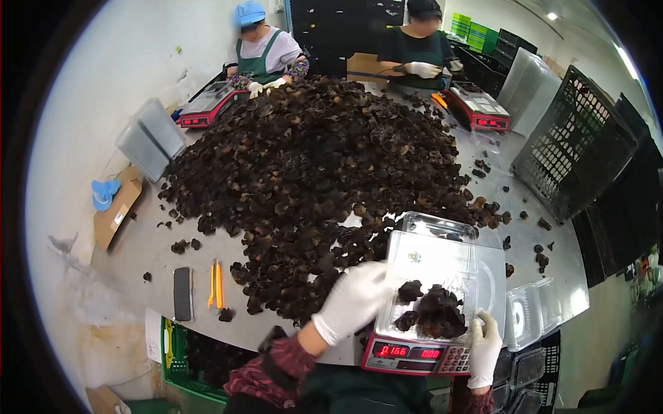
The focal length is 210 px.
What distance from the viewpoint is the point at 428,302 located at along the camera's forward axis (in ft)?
1.121

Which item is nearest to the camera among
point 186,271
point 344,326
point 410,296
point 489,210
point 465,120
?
point 344,326

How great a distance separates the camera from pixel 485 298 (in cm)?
37.0

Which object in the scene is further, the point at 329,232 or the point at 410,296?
the point at 329,232

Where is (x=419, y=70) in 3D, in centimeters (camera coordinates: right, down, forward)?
(32.0, -68.8, 77.3)

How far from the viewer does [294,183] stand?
0.602 metres

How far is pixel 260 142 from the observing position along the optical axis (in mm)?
571

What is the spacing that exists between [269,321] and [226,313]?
119 millimetres

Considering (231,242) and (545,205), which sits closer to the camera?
(231,242)

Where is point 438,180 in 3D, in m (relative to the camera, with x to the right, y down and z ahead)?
(0.278, -0.117, 0.619)

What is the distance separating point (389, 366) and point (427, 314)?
15.3 centimetres

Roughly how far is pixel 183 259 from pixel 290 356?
511 millimetres

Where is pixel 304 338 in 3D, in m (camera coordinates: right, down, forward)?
(-0.072, 0.188, 0.287)

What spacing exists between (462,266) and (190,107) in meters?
1.391

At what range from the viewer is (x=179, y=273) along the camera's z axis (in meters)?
0.467

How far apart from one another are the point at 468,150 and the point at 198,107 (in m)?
1.348

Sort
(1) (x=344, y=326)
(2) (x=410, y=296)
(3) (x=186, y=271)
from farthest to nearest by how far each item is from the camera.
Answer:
1. (3) (x=186, y=271)
2. (2) (x=410, y=296)
3. (1) (x=344, y=326)

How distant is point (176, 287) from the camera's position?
448mm

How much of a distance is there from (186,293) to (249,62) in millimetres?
1359

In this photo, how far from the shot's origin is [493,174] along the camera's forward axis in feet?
2.259

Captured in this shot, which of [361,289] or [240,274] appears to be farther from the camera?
[240,274]

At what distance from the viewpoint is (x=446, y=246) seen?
432mm

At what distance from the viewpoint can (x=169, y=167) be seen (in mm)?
723
